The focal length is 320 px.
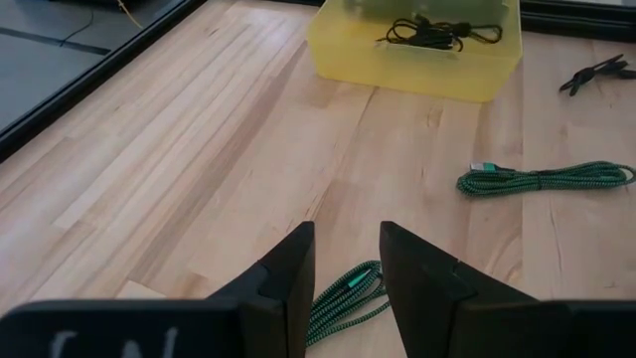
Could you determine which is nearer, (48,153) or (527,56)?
(48,153)

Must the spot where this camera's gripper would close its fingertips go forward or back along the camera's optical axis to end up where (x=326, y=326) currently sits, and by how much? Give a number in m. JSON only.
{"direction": "forward", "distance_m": 0.139}

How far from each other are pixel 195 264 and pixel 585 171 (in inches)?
15.37

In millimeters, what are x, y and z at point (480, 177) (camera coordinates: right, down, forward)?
(159, -5, 319)

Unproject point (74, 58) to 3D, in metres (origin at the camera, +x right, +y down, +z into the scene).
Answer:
(-1.771, -0.891, 2.285)

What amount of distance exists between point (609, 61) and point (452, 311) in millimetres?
571

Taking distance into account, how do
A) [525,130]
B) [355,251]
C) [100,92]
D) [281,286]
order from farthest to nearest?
[100,92] > [525,130] > [355,251] > [281,286]

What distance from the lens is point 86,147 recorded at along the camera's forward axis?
0.396 m

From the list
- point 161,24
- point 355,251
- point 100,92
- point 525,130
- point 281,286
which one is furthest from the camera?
point 161,24

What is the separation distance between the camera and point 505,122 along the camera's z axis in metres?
0.385

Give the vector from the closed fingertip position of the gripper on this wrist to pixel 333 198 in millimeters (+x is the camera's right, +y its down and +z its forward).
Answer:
(3, -3, 219)

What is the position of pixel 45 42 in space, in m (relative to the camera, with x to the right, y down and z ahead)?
(-2.116, -1.075, 2.448)

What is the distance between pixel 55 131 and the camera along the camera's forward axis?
0.418m

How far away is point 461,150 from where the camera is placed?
14.16 inches

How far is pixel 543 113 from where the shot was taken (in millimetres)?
393

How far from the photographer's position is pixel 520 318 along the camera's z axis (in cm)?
4.3

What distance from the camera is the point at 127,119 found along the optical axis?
42.5 cm

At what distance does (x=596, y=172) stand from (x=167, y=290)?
424mm

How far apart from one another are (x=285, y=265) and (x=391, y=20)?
0.563m

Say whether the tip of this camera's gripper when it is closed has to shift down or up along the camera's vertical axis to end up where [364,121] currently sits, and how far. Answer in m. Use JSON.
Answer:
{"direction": "up", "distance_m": 0.093}

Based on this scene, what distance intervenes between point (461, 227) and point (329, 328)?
15.3 centimetres

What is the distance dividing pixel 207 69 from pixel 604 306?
0.531 metres

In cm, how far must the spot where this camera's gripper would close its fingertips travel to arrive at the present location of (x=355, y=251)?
18.8

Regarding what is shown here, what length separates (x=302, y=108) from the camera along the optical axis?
418 mm

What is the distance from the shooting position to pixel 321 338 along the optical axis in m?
0.244

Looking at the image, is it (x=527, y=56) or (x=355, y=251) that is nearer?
(x=355, y=251)

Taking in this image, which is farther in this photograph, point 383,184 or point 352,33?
point 352,33
